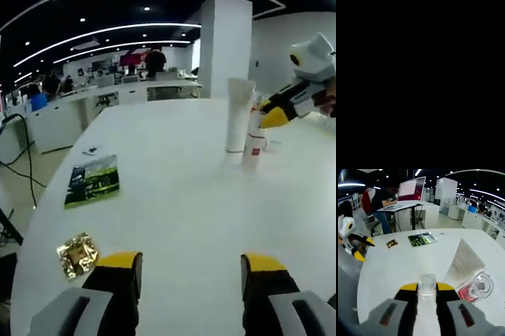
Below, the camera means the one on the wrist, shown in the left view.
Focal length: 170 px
Need to know the nearer one: the spot at pixel column 239, row 46 or the spot at pixel column 230, row 118.
Going with the spot at pixel column 230, row 118.

Order the table at column 170, row 207 and the spot at pixel column 273, row 310 by distance to the camera: which is closest?
The spot at pixel column 273, row 310 is in front.

how much further is the spot at pixel column 178, row 39 than the white tube at column 237, row 121 from the cam
The gap is 444.5 cm.

Depth to the spot at pixel column 125, row 43, please.
It's roughly 458.3 cm from the lens.

